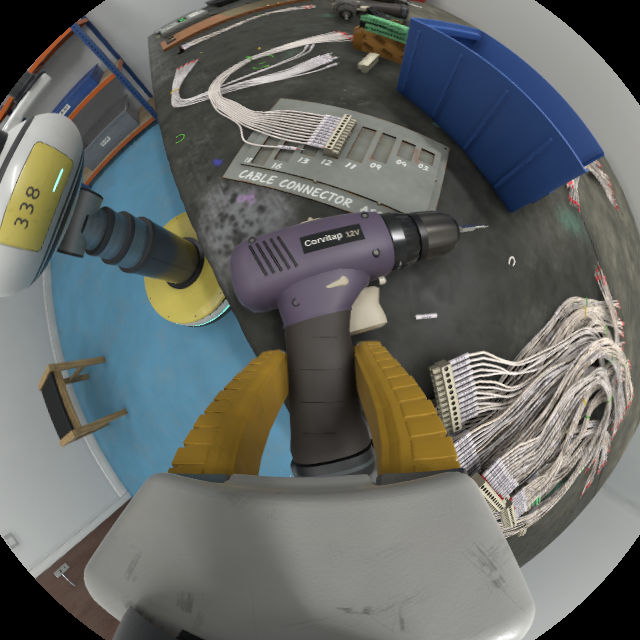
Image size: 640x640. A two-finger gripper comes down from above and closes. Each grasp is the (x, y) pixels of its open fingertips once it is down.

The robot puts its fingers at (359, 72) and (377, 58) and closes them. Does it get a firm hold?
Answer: No

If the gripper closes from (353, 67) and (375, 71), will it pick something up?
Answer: Yes

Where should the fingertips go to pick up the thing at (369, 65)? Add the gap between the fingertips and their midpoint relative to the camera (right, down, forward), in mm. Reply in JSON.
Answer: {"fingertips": [[357, 61], [380, 67]], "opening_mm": 37, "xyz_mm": [75, -392, 193]}

